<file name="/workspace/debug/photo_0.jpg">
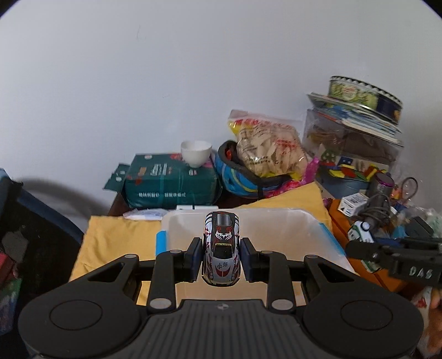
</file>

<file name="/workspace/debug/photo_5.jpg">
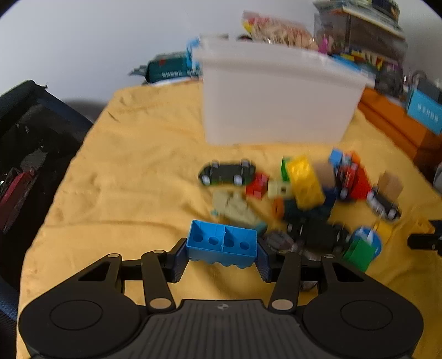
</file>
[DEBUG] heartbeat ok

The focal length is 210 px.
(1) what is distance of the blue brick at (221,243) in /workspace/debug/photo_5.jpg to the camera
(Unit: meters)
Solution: The blue brick at (221,243) in /workspace/debug/photo_5.jpg sits about 0.133 meters away.
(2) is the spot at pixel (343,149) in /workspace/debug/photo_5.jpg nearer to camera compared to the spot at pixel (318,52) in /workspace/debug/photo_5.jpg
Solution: Yep.
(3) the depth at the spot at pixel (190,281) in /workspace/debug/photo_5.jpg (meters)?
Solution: It's 0.155 meters away.
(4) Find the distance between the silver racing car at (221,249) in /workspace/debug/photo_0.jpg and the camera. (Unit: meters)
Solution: Close to 0.138 meters.
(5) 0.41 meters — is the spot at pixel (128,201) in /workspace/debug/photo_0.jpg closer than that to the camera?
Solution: Nope.
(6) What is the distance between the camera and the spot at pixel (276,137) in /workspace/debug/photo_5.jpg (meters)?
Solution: Approximately 0.294 meters.
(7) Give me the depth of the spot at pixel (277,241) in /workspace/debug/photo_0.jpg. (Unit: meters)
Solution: It's roughly 0.407 meters from the lens.
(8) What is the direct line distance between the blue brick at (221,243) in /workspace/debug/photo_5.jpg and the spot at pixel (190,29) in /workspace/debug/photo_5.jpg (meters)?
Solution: It's about 0.794 meters.
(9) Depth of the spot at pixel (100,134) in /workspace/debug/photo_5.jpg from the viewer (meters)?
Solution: The spot at pixel (100,134) in /workspace/debug/photo_5.jpg sits about 0.309 meters away.
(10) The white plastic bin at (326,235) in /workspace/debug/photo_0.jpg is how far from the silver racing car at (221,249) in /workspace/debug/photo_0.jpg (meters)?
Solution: They're about 0.262 meters apart.
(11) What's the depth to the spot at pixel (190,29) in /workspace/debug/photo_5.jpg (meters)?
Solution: Approximately 0.574 meters.
